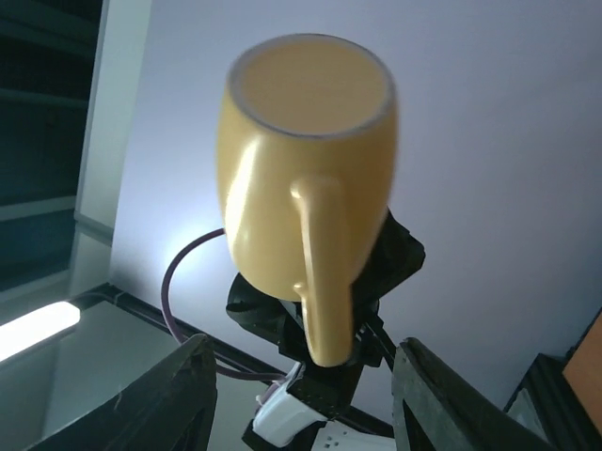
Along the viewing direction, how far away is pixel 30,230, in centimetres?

180

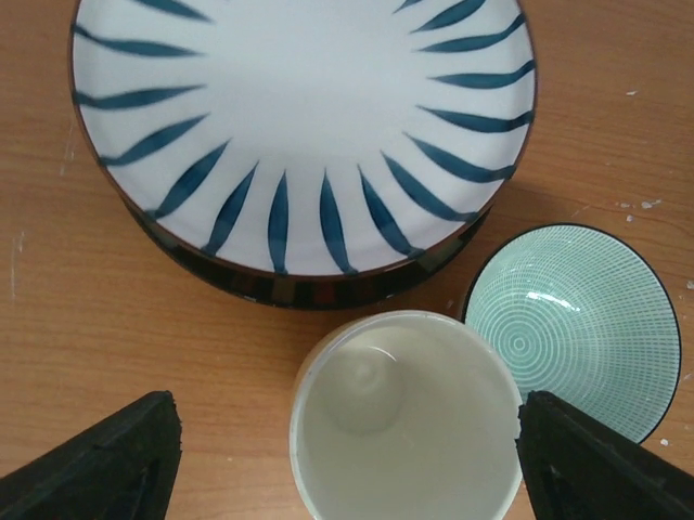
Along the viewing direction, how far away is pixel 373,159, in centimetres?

19

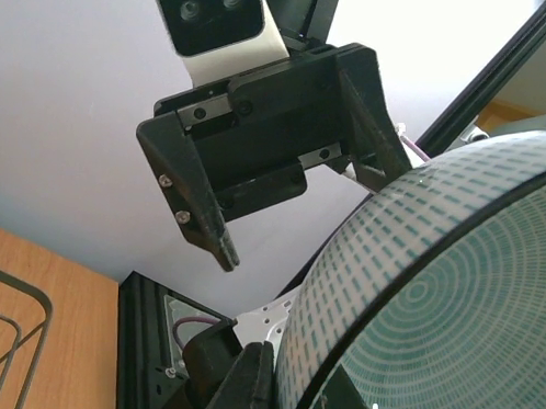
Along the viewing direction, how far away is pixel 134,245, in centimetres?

73

